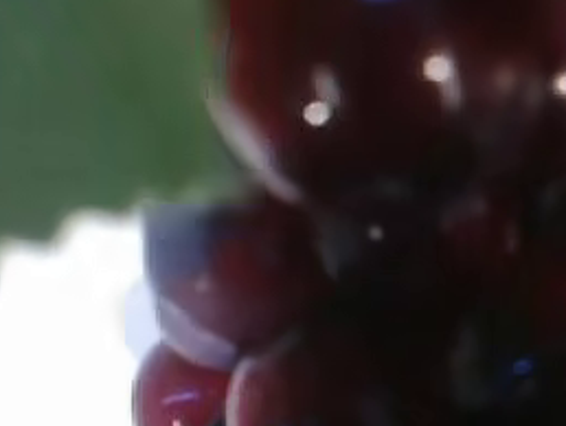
Report the depth difference of the surface at (25, 356) with respect to the surface at (531, 5). Answer in inches.
3.0
Estimate how far from the lens the surface at (310, 20) is. Answer in inches.
3.1
Find the real distance, not the image one, between the surface at (488, 407) and the surface at (25, 356). Answer in inches.
3.4
What is the distance between the camera and the surface at (488, 407)? Answer in inches.
3.4
The surface at (312, 407) is less than 2in from camera, true? Return a boolean.
False
